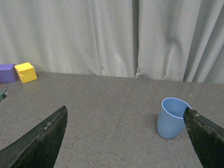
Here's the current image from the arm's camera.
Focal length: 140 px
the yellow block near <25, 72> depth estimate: 0.595 m
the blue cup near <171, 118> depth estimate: 0.335 m
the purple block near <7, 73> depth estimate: 0.588 m
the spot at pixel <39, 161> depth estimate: 0.067 m
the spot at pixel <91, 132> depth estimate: 0.406 m
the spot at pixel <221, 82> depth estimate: 0.680 m
